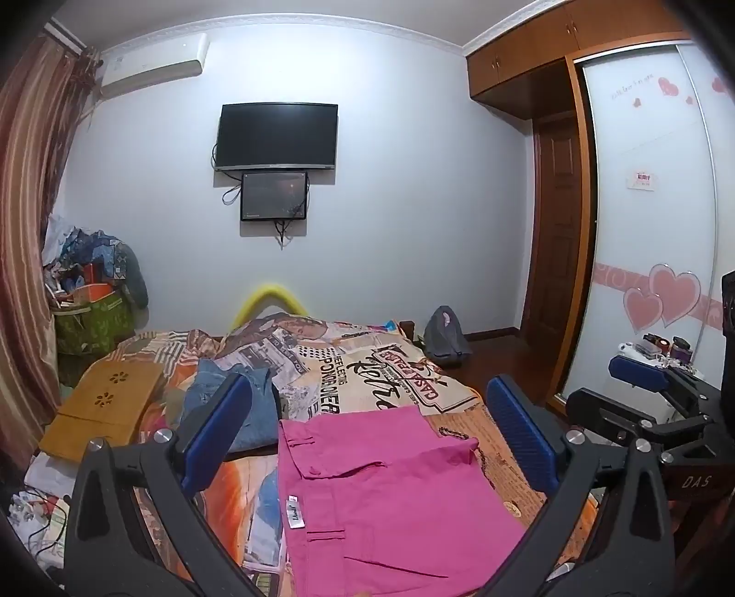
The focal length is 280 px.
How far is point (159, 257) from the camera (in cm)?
140.5
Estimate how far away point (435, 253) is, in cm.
197.3
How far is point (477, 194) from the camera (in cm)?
195.8
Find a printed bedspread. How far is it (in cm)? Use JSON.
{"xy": [325, 365], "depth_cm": 83.3}
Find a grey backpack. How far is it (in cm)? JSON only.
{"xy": [448, 347], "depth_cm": 178.8}
